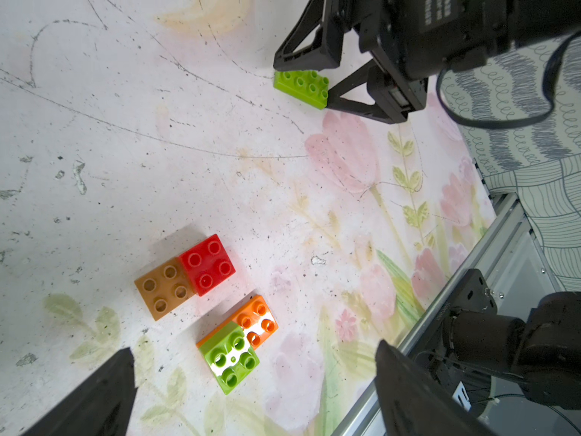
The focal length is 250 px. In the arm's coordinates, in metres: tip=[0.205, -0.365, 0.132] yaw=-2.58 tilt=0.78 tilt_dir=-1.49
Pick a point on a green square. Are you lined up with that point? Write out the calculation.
Green square: pixel (228, 351)
Where the gripper would land if lowered vertically: (193, 317)
Offset right in the image: about 0.020 m
Offset up in the image: about -0.019 m
Image right, in the arm's axes = (cos(yaw), sin(yaw)) = (cos(-2.58), sin(-2.58)) = (-0.846, -0.533)
Image up, in the arm's axes = (-sin(yaw), cos(yaw)) = (0.533, -0.846)
Move = offset right * image right + offset up * image up = 0.020 * (-0.846, -0.533) + (-0.019) * (0.533, -0.846) = (-0.027, 0.005) m
Goal = tip + move = (0.205, -0.365) + (-0.027, 0.005) = (0.178, -0.360) m
Length of the move = sqrt((-0.027)^2 + 0.005^2) = 0.027 m
Lined up (within 0.02 m)? 0.027 >= 0.02, so no
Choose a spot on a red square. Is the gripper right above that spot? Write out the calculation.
Red square: pixel (207, 265)
Where the gripper would land if lowered vertically: (193, 317)
Offset right in the image: about 0.002 m
Offset up in the image: about 0.038 m
Image right, in the arm's axes = (cos(yaw), sin(yaw)) = (cos(-2.58), sin(-2.58)) = (-0.846, -0.533)
Image up, in the arm's axes = (-sin(yaw), cos(yaw)) = (0.533, -0.846)
Move = offset right * image right + offset up * image up = 0.002 * (-0.846, -0.533) + 0.038 * (0.533, -0.846) = (0.019, -0.033) m
Goal = tip + move = (0.205, -0.365) + (0.019, -0.033) = (0.224, -0.398) m
Length of the move = sqrt(0.019^2 + (-0.033)^2) = 0.038 m
Lined up (within 0.02 m)? 0.038 >= 0.02, so no
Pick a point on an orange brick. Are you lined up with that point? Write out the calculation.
Orange brick: pixel (165, 289)
Where the gripper would land if lowered vertically: (193, 317)
Offset right in the image: about -0.024 m
Offset up in the image: about 0.022 m
Image right, in the arm's axes = (cos(yaw), sin(yaw)) = (cos(-2.58), sin(-2.58)) = (-0.846, -0.533)
Image up, in the arm's axes = (-sin(yaw), cos(yaw)) = (0.533, -0.846)
Move = offset right * image right + offset up * image up = -0.024 * (-0.846, -0.533) + 0.022 * (0.533, -0.846) = (0.032, -0.006) m
Goal = tip + move = (0.205, -0.365) + (0.032, -0.006) = (0.237, -0.371) m
Length of the move = sqrt(0.032^2 + (-0.006)^2) = 0.033 m
Lined up (within 0.02 m)? 0.033 >= 0.02, so no
